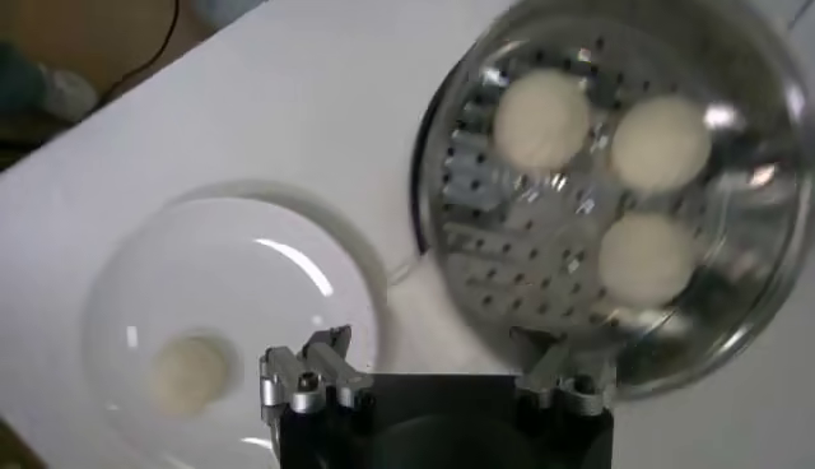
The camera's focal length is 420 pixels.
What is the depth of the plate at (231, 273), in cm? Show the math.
Actual size ≈ 32.4 cm
Edge pixels: (117, 432), (324, 231)
Size in the image = √((324 - 117)² + (432 - 231)²) = 289 px
Depth = focal length · actual size / size in the image = 420 · 32.4 / 289 = 47.1 cm
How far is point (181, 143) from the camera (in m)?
0.456
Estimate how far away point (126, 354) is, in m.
0.463
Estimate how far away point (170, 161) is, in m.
0.456
